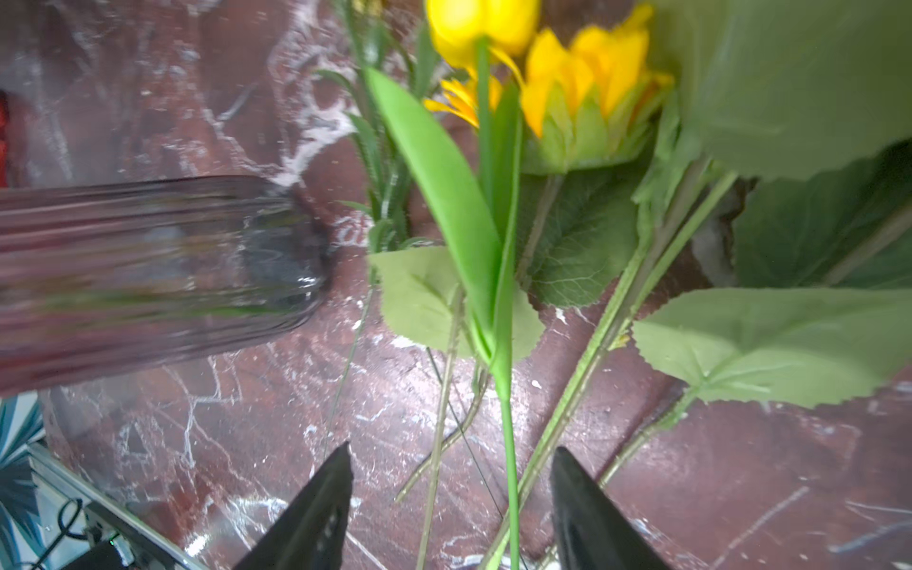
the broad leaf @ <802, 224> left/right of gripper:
right
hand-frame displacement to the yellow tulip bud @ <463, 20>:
0.004 meters right, 0.110 meters up, 0.054 meters forward
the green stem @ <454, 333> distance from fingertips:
0.070 meters
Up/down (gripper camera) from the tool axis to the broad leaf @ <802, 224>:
up
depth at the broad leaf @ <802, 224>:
0.115 meters
